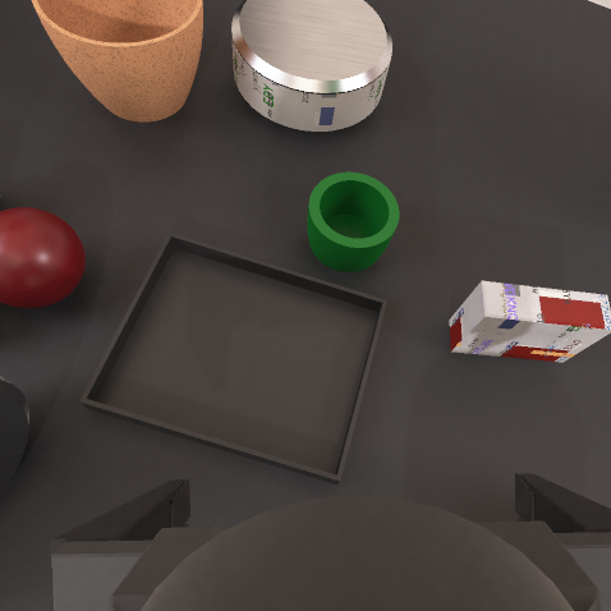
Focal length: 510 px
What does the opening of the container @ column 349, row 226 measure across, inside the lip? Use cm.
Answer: Roughly 3 cm.
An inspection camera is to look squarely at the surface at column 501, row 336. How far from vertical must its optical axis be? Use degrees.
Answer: Roughly 90°.
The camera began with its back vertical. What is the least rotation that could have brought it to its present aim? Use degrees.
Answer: Roughly 64°.
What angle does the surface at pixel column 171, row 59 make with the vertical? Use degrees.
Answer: Roughly 7°.
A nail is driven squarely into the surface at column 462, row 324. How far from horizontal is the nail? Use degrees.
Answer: Roughly 0°.
